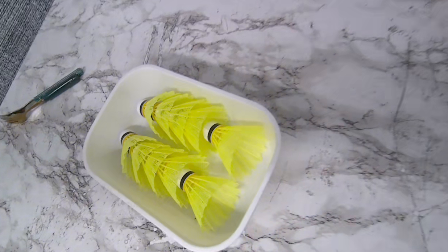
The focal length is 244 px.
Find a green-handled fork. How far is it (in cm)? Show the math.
Location: (44, 99)
Opposite edges: (7, 122), (80, 77)
Size in the image = √((80 - 7)² + (122 - 77)²) = 86 px
Physical size ≈ 18.2 cm
Distance = focal length · physical size / size in the image = 244 · 18.2 / 86 = 51.6 cm
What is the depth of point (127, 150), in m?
0.328
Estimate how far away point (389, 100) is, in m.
0.286
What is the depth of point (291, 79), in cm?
33.4
